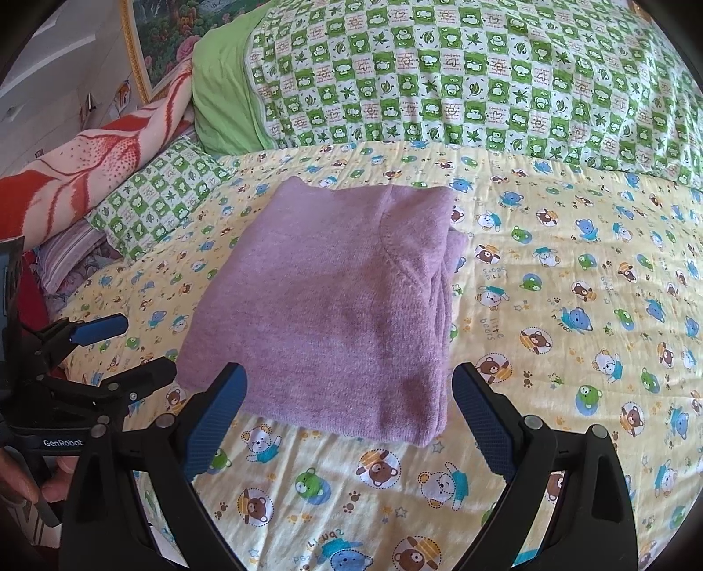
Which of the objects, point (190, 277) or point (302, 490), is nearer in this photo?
point (302, 490)

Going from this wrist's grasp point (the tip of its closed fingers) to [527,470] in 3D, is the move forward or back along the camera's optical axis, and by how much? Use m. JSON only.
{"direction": "back", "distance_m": 0.084}

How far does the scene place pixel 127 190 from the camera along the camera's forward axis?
0.427 metres

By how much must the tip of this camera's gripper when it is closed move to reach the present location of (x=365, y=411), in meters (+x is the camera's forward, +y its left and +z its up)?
(0.028, -0.010, -0.040)

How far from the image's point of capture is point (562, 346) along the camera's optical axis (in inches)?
6.83

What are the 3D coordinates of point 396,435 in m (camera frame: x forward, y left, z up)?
(0.146, -0.029, -0.089)

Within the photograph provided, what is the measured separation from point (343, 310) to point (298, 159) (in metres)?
0.446

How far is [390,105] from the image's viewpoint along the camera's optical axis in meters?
0.408

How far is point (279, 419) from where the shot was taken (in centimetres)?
17.0

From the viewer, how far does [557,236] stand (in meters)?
0.255

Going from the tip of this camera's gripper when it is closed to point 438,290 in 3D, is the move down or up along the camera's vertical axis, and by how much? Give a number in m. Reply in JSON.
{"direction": "up", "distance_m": 0.036}

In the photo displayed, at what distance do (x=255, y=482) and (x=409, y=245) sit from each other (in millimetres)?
221

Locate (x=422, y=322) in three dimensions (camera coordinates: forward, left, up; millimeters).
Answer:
(156, -44, -19)

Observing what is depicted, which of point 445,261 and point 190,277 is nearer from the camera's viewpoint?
point 445,261

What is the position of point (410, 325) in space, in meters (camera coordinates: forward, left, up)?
(0.158, -0.037, -0.021)

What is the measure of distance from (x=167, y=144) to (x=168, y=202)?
0.621ft

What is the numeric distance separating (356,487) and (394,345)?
0.344ft

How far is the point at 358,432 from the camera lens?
15.5 centimetres

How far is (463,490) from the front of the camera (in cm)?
12.5

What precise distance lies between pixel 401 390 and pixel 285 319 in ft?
0.312

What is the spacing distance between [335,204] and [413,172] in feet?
0.491

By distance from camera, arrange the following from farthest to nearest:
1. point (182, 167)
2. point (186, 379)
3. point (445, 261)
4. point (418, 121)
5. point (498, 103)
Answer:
1. point (182, 167)
2. point (418, 121)
3. point (498, 103)
4. point (445, 261)
5. point (186, 379)

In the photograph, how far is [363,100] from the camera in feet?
1.387

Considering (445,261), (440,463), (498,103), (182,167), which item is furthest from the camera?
(182,167)

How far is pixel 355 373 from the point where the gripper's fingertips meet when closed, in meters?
0.048

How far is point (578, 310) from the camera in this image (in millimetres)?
190

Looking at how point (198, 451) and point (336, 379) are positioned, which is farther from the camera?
point (336, 379)
